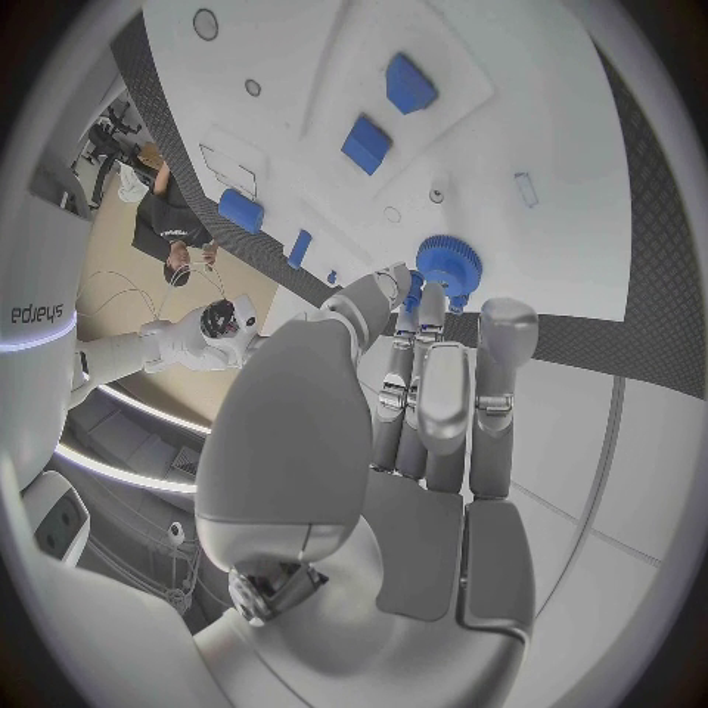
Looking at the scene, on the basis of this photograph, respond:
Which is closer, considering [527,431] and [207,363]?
[207,363]

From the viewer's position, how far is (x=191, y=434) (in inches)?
88.68

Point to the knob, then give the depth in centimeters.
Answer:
[447,266], 14.9 centimeters

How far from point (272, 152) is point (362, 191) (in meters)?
0.089

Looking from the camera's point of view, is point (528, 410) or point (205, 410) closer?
point (528, 410)

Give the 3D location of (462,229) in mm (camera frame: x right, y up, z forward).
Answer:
(77, 75, 126)

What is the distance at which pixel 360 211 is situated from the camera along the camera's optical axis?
6.44 inches

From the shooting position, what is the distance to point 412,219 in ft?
0.473

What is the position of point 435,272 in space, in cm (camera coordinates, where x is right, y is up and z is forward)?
(6.6, 5.7, 15.6)

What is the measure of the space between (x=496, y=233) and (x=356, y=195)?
11.1cm

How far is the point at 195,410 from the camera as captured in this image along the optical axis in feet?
7.143

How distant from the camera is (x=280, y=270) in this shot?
1.659 feet

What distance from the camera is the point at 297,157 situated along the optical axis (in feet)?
0.431

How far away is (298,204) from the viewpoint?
18.9 cm

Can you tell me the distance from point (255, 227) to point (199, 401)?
2.820 meters

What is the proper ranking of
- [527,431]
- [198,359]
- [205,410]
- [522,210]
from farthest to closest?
[205,410]
[527,431]
[198,359]
[522,210]

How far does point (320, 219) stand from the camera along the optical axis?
0.195 metres
